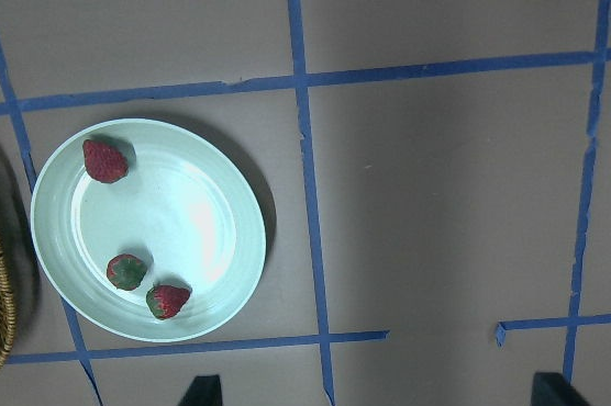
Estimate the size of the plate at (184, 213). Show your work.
True size ≈ 19.5 cm
Edges: (62, 145), (232, 315)
Apparent size = √((232 - 62)² + (315 - 145)²) = 240 px
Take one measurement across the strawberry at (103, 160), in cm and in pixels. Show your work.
True size ≈ 3.0 cm
Edges: (97, 180), (109, 145)
Apparent size = √((109 - 97)² + (180 - 145)²) = 37 px
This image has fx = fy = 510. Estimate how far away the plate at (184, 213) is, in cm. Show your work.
Depth = focal length × true size / apparent size = 510 × 19.5 / 240 = 41.4 cm
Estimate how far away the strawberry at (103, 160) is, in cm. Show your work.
Depth = focal length × true size / apparent size = 510 × 3.0 / 37 = 41.4 cm
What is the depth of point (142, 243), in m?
0.46
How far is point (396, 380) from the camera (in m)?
0.52
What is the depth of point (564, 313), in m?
0.49
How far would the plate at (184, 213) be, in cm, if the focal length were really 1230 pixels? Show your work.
Depth = focal length × true size / apparent size = 1230 × 19.5 / 240 = 99.9 cm
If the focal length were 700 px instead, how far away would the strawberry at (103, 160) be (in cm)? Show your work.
Depth = focal length × true size / apparent size = 700 × 3.0 / 37 = 56.8 cm
